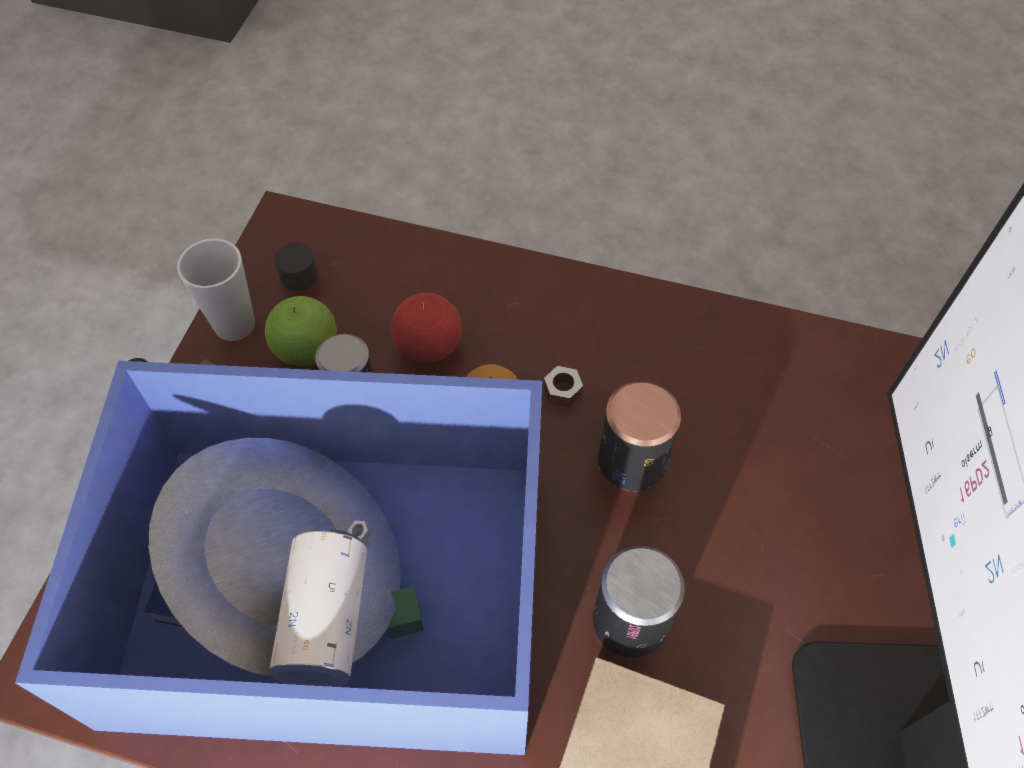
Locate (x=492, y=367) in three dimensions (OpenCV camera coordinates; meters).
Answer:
(-0.021, -0.018, 1.036)

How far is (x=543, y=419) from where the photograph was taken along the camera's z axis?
1070mm

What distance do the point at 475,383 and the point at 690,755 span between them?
0.380m

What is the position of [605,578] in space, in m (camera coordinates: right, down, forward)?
(0.084, 0.174, 0.859)

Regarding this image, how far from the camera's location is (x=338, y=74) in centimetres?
230.5

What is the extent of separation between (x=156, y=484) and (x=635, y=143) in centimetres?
151.3

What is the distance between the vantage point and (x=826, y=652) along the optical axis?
924 mm

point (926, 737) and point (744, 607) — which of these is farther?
point (744, 607)

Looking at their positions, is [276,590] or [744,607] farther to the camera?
[744,607]

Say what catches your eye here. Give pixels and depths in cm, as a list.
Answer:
- nut (565, 377): 108.6 cm
- cube (405, 613): 91.4 cm

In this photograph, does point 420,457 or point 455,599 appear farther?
point 420,457

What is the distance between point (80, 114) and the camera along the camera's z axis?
7.315ft

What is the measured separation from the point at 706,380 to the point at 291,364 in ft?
1.544

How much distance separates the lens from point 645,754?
2.747 feet

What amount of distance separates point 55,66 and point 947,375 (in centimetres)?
224.4

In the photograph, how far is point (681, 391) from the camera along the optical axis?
1.090m

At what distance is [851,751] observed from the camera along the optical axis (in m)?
0.877

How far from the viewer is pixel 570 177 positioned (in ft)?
6.997
